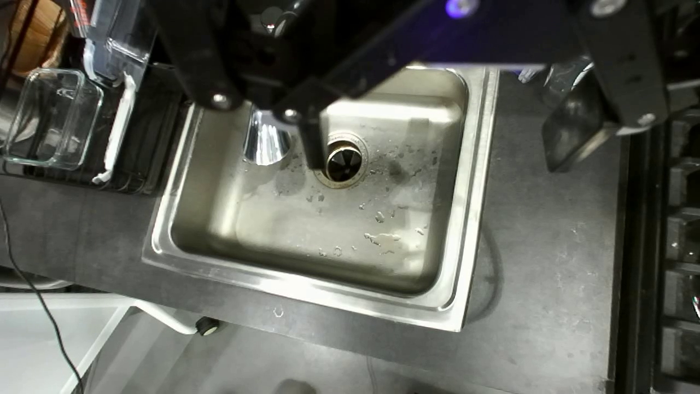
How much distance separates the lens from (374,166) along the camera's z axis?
1.433 ft

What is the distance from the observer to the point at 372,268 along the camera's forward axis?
419 millimetres

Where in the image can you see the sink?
(296,227)

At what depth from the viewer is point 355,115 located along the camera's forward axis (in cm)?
44.7
